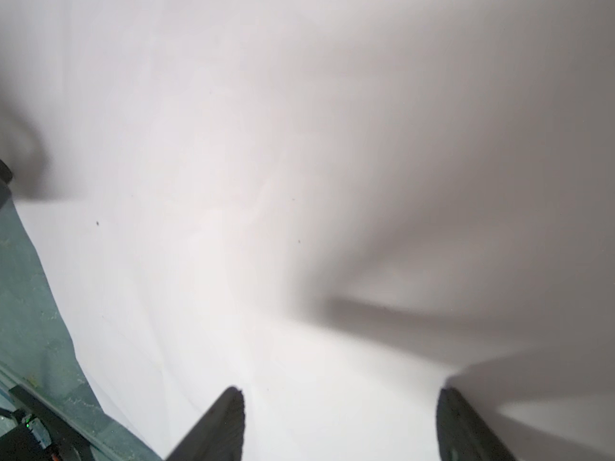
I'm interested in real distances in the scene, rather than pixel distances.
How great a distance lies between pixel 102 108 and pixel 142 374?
0.148 m

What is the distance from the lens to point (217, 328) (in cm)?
14.5

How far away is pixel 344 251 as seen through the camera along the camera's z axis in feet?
0.317

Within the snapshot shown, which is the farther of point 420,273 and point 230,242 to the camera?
point 230,242

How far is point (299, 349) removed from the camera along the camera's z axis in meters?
0.123

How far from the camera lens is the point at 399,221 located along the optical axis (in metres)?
0.083

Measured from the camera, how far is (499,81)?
0.060m

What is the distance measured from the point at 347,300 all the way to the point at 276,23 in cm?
7.7

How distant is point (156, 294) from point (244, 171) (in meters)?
0.089

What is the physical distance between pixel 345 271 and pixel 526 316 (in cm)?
4.9

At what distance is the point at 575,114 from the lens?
55 mm

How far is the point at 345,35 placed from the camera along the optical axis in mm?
74

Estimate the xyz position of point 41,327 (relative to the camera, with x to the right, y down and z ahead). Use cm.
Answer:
(-23.9, 8.2, 32.4)

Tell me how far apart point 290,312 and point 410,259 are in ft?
0.170

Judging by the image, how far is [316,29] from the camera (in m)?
0.077

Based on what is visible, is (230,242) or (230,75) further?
(230,242)

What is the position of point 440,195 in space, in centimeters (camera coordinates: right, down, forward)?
(3.2, -0.8, 7.5)

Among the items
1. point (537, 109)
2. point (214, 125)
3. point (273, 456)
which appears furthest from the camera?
point (273, 456)

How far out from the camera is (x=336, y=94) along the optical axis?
80 millimetres

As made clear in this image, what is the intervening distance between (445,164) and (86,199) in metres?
0.173

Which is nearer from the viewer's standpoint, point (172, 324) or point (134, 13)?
point (134, 13)

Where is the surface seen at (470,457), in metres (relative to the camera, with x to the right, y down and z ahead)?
(0.036, 0.047, 0.068)

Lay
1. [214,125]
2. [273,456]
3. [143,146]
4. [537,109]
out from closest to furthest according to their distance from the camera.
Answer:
[537,109] → [214,125] → [143,146] → [273,456]
